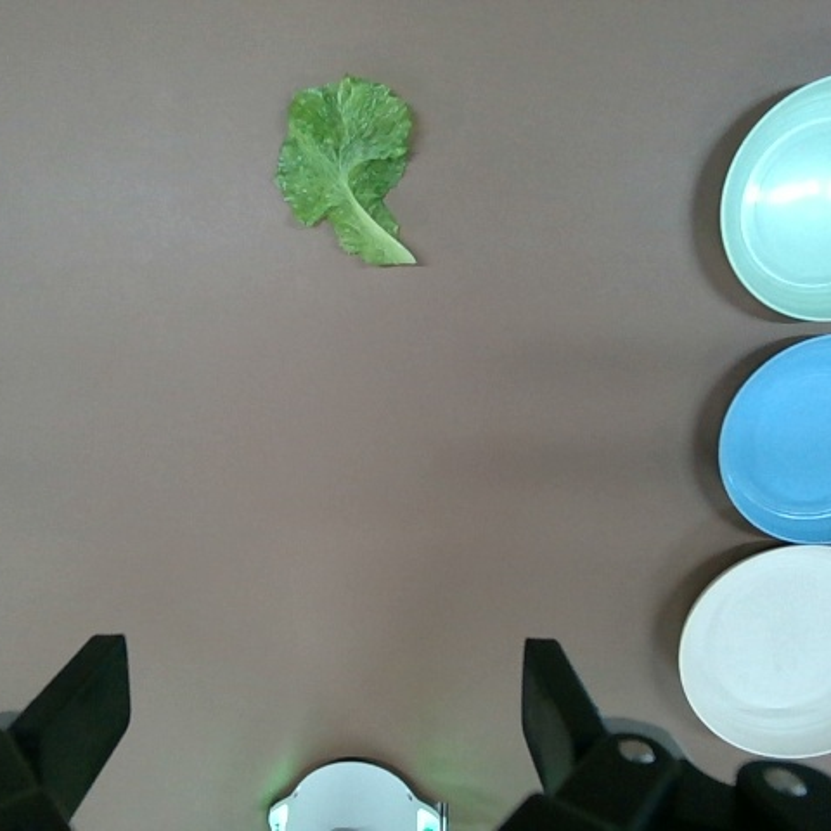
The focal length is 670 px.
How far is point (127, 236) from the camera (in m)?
0.613
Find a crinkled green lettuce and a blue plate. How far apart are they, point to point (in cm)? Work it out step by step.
Crinkled green lettuce: pixel (345, 151), depth ≈ 57.8 cm
Blue plate: pixel (818, 437), depth ≈ 62.1 cm
Gap across the image ≈ 50.5 cm
Depth gap = 62.1 - 57.8 = 4.3 cm
Distance = sqrt(gap across the image^2 + depth gap^2) = sqrt(50.5^2 + 4.3^2) = 50.7 cm
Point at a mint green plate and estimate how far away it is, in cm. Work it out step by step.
Pixel: (818, 208)
Edges: (818, 80), (818, 319)
Size in the image = 319 - 80 = 239 px
True size ≈ 19.4 cm
Distance from the camera = focal length * true size / size in the image = 670 * 19.4 / 239 = 54.4 cm
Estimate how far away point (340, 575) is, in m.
0.683
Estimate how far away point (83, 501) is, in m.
0.678
